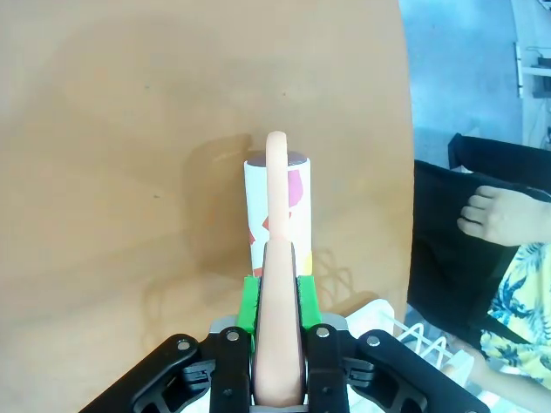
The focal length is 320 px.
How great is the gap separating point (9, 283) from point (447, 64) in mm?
1975

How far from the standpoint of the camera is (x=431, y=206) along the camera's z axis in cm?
72.6

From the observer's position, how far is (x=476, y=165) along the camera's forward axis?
1.512 m

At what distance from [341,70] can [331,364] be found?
228 millimetres

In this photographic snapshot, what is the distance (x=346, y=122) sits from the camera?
0.853 feet

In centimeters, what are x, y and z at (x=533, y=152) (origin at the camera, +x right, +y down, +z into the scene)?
(128.2, -27.2, 117.9)

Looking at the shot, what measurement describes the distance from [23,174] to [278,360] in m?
0.183

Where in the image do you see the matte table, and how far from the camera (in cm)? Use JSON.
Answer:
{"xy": [111, 128], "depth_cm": 17.6}

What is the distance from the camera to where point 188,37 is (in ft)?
0.601

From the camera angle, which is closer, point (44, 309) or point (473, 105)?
point (44, 309)

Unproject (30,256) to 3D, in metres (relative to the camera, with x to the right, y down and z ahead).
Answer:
(-0.166, 0.033, 0.166)

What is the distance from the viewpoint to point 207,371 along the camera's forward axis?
9.5cm

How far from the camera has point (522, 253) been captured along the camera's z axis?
46.2 cm

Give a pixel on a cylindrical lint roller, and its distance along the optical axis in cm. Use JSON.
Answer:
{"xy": [298, 220], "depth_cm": 18.5}

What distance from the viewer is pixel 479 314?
20.89 inches

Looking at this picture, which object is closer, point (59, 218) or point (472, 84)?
point (59, 218)

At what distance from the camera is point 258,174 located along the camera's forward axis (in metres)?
0.183

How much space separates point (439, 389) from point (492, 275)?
0.587m

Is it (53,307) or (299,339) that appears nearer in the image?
(299,339)
